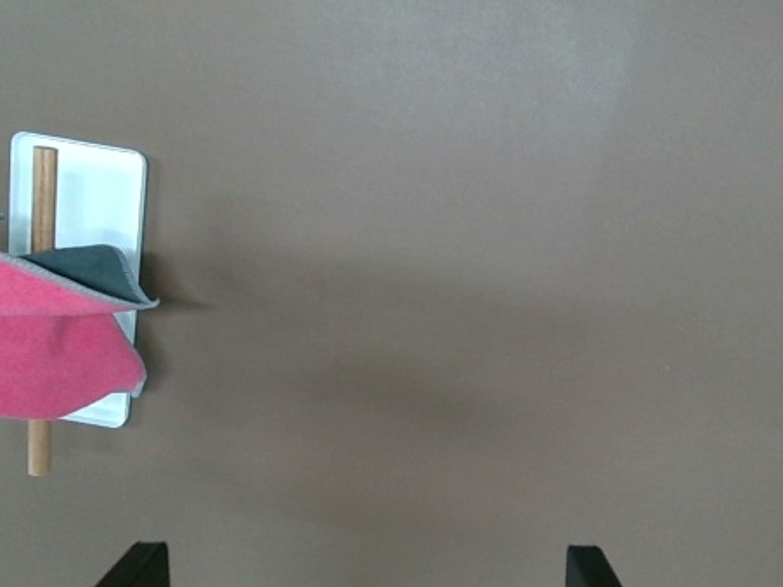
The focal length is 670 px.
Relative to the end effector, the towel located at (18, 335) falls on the left.
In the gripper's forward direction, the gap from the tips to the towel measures 0.29 m.
